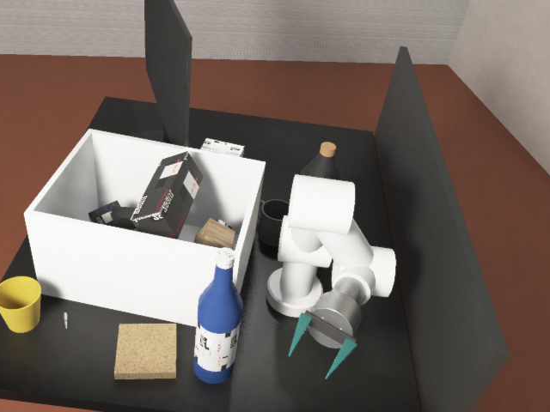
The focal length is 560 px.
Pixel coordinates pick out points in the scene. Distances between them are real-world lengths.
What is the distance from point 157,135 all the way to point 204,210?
0.41 metres

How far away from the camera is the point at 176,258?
102.1 centimetres

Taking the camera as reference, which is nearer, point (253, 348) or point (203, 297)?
point (203, 297)

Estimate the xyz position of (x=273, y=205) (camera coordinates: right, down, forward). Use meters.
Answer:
(-0.003, -0.001, 1.361)

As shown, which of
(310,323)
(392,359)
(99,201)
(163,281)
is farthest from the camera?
(99,201)

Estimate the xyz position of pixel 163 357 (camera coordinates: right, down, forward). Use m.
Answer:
(-0.208, 0.283, 1.046)

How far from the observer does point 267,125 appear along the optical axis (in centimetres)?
176.1

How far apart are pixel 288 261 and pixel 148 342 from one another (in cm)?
31.1

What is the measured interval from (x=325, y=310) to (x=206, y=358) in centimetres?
24.1

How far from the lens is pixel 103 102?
5.715 feet

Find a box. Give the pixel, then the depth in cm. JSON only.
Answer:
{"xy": [168, 196], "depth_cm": 106.0}

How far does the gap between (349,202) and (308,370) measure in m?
0.37

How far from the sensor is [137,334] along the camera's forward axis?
107.7 cm

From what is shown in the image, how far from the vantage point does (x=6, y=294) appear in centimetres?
106.5

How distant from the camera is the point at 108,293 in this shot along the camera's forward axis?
111.0cm

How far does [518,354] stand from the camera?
2377 mm

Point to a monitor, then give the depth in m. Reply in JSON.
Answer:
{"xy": [168, 70], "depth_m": 1.310}

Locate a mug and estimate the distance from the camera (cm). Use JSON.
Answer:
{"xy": [271, 225], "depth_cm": 130.8}

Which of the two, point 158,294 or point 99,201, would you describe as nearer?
point 158,294

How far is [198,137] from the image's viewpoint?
65.37 inches
